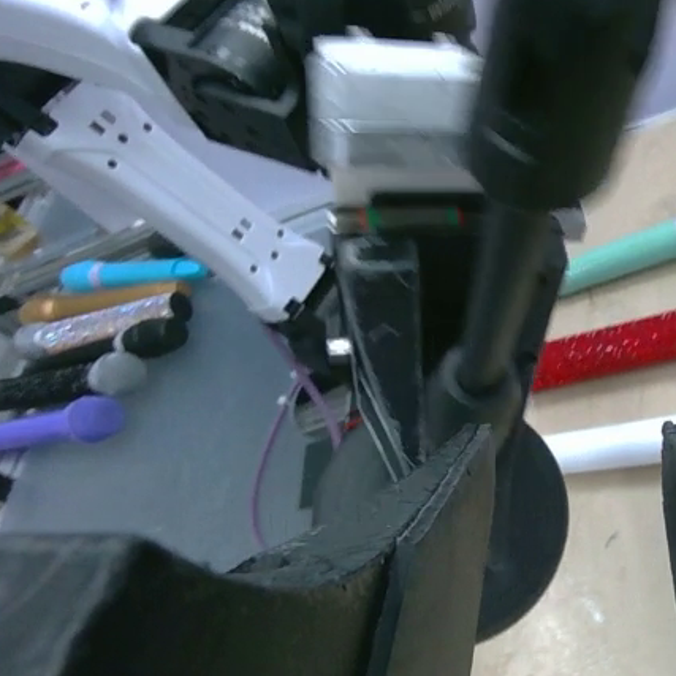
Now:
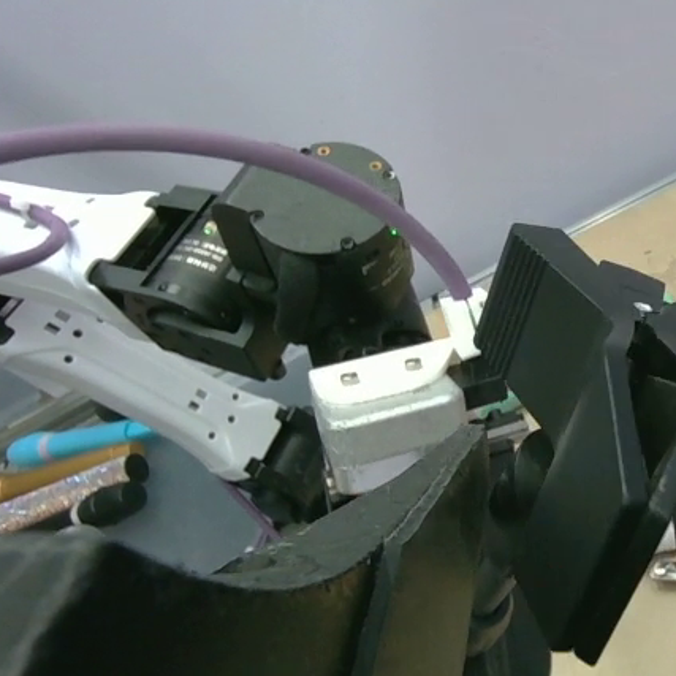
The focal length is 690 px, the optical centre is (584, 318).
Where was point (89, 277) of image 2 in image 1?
[132, 36]
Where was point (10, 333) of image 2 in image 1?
[53, 125]
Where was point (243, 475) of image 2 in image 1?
[281, 316]
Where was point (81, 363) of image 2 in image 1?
[125, 170]
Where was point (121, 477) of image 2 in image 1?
[165, 312]
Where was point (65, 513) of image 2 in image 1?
[110, 340]
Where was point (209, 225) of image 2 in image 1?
[269, 0]
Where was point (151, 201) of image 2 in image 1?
out of view
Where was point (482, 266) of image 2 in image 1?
hidden
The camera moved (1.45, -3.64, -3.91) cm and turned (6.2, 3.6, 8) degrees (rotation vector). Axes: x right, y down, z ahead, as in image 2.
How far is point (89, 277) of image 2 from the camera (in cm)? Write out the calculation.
Match in image 1: (132, 36)
Lens distortion: too large to triangulate
Depth by eye ≈ 31.3 cm
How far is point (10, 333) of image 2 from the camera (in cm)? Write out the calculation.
Match in image 1: (53, 125)
Lens distortion: too large to triangulate
Depth by eye ≈ 44.4 cm
